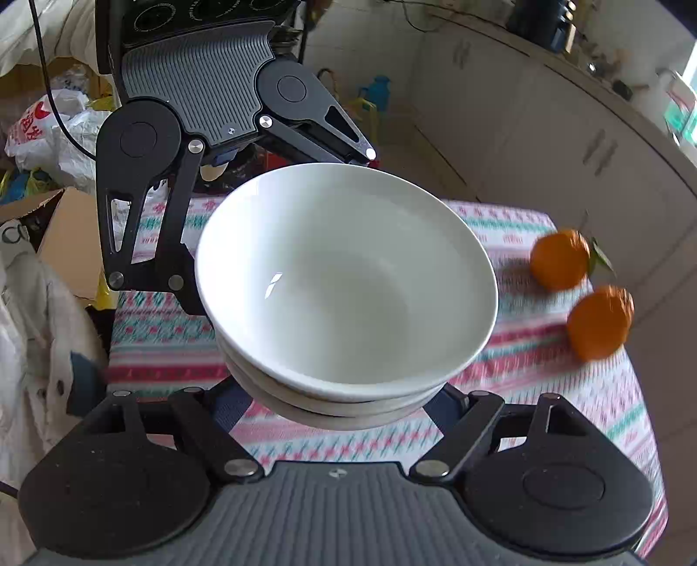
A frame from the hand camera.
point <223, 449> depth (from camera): 2.5 inches.
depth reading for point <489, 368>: 10.8 inches.
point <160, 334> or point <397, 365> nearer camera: Point <397, 365>.
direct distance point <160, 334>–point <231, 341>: 7.5 inches.
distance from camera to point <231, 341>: 3.2 inches.
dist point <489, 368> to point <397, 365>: 7.7 inches.
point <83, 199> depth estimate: 24.3 inches.
